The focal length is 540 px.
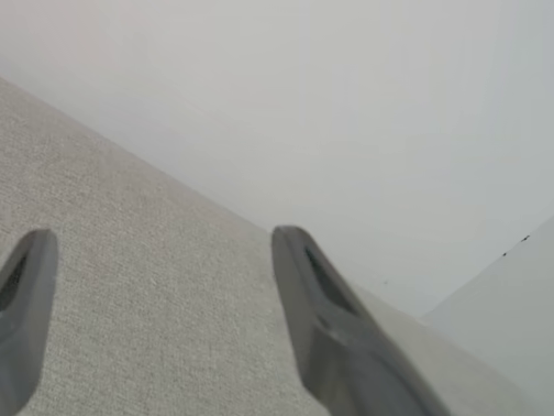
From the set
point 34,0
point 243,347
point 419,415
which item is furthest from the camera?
point 34,0

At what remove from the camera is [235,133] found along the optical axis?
0.64 meters

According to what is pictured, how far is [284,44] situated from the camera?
0.59m

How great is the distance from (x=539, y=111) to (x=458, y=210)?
16.1 cm

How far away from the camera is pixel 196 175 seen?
2.151ft

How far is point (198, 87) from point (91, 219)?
30.6 cm

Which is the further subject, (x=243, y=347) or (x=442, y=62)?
(x=442, y=62)

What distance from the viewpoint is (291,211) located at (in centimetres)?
72.7

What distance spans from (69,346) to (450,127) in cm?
58.2

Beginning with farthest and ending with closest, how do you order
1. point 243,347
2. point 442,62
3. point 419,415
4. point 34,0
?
point 442,62 → point 34,0 → point 243,347 → point 419,415

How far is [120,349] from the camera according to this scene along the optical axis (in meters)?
0.27

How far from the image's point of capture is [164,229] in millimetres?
367

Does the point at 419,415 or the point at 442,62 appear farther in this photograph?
the point at 442,62

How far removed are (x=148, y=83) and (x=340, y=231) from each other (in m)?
0.34

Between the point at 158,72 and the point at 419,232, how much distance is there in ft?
1.44

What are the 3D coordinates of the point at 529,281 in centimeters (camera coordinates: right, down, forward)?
(37.9, 11.0, 92.5)

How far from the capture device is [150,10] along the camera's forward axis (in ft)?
1.73

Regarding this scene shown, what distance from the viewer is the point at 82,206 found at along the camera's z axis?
0.32 meters

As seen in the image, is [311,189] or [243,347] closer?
[243,347]

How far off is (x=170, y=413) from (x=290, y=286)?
0.638ft

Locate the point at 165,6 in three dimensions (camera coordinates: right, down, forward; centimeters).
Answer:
(-11.2, -20.6, 53.0)

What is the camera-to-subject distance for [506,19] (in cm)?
64.3

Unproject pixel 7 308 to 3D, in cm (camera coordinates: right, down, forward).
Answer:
(-4.4, 1.7, 8.3)
